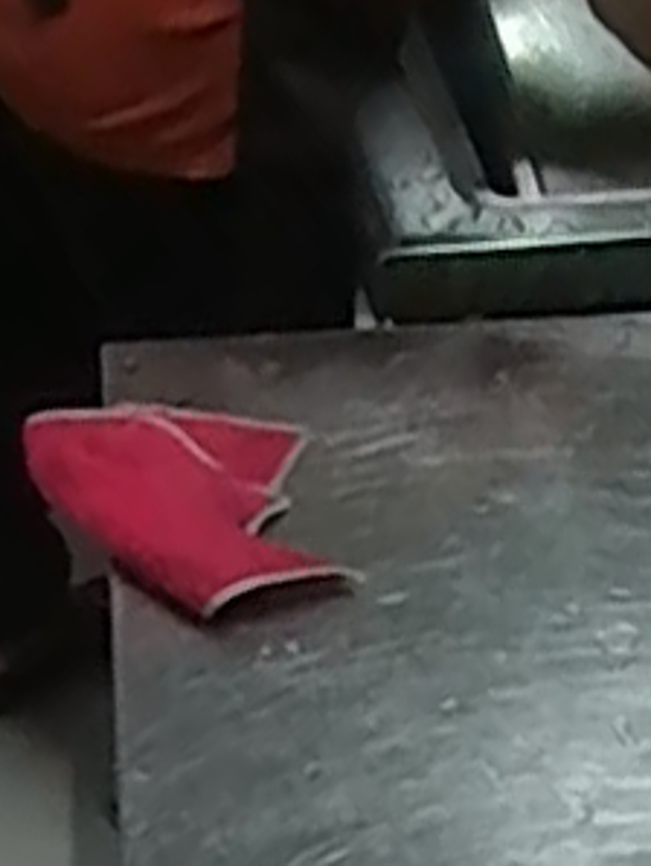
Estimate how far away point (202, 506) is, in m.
0.794
